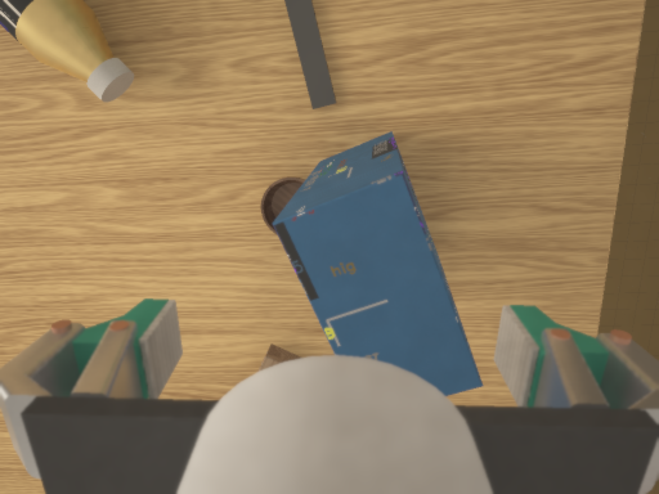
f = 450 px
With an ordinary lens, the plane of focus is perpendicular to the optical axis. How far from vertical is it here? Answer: 69°
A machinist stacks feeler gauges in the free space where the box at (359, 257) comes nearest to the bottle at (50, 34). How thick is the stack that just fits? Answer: 14.8 cm
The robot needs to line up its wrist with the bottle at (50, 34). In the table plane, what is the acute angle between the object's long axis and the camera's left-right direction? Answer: 46°
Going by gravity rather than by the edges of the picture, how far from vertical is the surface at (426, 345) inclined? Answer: 90°
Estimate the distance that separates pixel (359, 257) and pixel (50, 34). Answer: 26.2 cm
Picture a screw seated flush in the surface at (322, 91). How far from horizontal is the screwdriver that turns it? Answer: 90°
